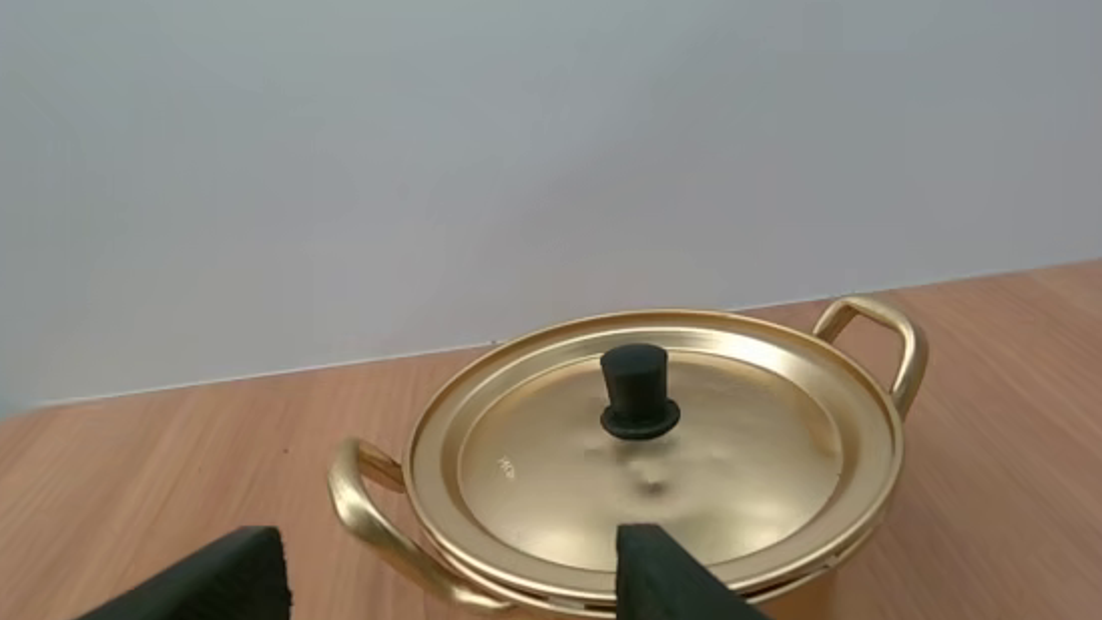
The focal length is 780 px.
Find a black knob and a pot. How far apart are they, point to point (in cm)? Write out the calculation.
Black knob: pixel (643, 414), depth ≈ 26.1 cm
Pot: pixel (717, 426), depth ≈ 26.2 cm
Gap across the image ≈ 2.6 cm
Depth gap = 26.2 − 26.1 = 0.1 cm
Distance = √(gap across the image² + depth gap²) = √(2.6² + 0.1²) = 2.6 cm
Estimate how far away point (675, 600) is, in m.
0.09
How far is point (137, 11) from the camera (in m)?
0.40
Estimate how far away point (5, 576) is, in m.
0.36
